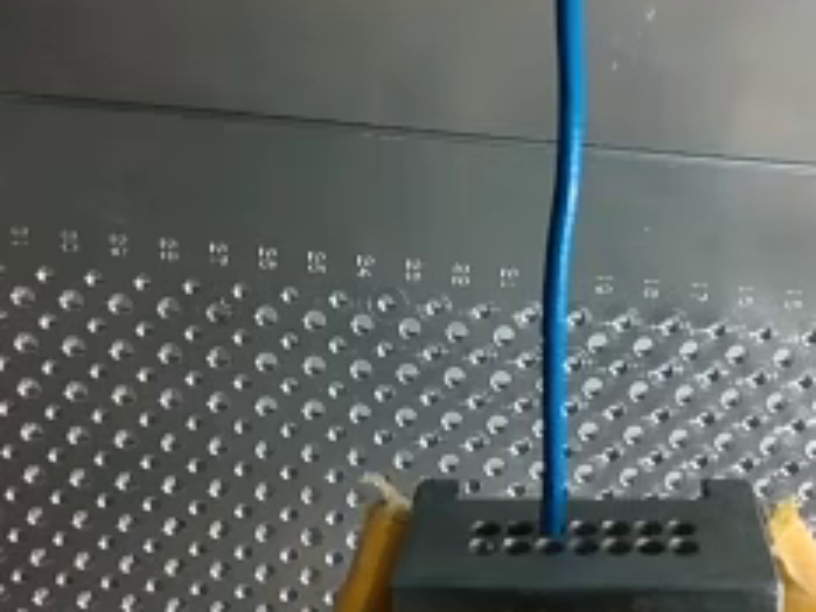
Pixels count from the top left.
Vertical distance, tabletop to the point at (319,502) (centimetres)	0.0
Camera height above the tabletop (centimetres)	43.2
